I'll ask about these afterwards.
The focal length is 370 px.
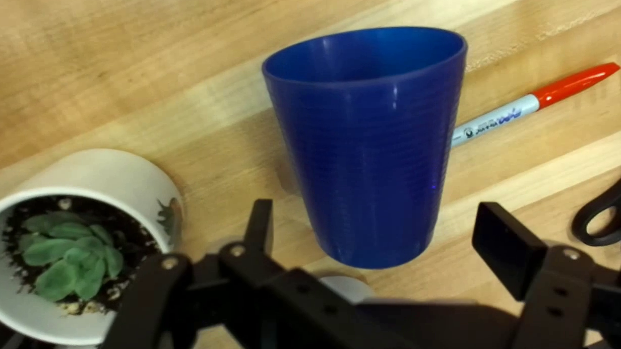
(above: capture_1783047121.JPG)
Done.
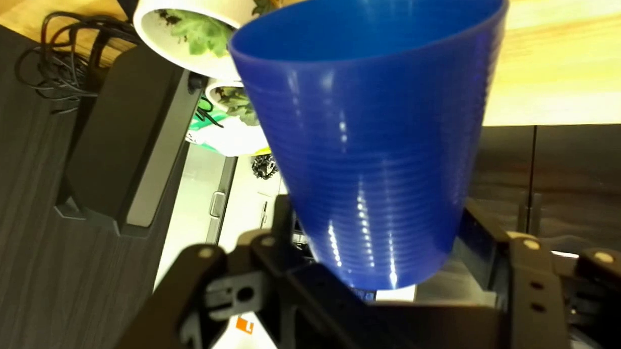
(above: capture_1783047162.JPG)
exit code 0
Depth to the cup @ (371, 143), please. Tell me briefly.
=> About 9.0 centimeters.
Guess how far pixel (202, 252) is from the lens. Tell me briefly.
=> Pixel (202, 252) sits about 11.0 centimeters away.
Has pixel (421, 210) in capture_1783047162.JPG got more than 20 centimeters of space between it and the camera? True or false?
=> false
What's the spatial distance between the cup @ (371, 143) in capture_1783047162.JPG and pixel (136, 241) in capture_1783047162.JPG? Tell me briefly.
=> About 81.1 centimeters.
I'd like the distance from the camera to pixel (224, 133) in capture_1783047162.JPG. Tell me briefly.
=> About 47.1 centimeters from the camera.
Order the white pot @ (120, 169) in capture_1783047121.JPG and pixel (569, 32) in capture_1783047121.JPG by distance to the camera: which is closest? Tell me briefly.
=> It looks like the white pot @ (120, 169) in capture_1783047121.JPG is nearer.
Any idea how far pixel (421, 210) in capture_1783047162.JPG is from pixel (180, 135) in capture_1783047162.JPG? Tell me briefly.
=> I get 23.9 centimeters.
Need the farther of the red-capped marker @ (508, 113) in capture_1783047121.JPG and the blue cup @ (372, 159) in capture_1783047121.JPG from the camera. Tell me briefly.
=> The red-capped marker is the more distant one.
